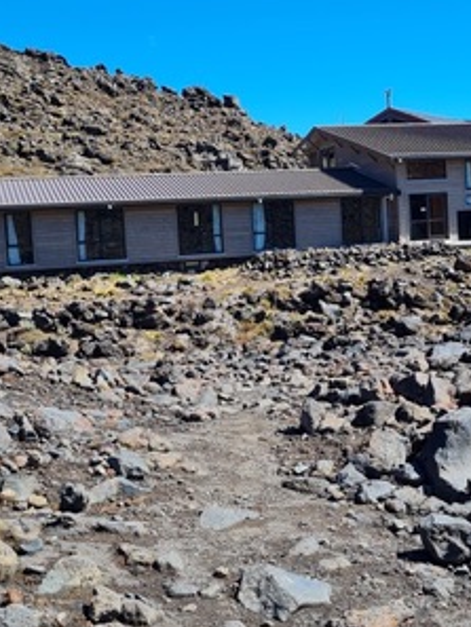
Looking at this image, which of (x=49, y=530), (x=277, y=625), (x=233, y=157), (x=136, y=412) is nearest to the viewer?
(x=277, y=625)

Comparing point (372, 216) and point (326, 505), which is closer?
point (326, 505)

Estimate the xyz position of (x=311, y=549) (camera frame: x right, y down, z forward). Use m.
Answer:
(0.79, 2.45, 9.86)

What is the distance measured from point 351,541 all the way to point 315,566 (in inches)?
32.2

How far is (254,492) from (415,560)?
9.31 ft

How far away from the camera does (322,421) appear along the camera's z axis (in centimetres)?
1442

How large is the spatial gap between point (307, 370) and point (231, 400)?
277 cm

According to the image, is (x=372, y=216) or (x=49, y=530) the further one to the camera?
(x=372, y=216)

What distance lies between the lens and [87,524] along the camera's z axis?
33.7 feet

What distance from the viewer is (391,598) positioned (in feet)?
28.7

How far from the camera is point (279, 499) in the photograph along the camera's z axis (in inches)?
460

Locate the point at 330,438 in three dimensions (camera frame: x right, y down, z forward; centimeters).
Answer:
(141, 184, 1401)

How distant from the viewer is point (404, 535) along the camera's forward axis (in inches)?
405

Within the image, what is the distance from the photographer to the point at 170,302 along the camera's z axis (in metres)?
26.2

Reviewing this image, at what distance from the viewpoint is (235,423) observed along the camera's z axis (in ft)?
50.9

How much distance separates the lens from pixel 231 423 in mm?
15500

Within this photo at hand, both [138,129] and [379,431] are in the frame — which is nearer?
[379,431]

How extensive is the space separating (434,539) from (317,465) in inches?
133

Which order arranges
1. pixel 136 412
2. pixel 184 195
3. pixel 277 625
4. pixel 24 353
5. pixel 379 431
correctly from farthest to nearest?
pixel 184 195
pixel 24 353
pixel 136 412
pixel 379 431
pixel 277 625

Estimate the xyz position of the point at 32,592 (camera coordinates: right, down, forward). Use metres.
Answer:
(-1.74, 2.41, 8.39)

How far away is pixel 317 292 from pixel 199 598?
1816 centimetres

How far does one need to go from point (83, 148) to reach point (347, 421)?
187ft

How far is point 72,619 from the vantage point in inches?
313
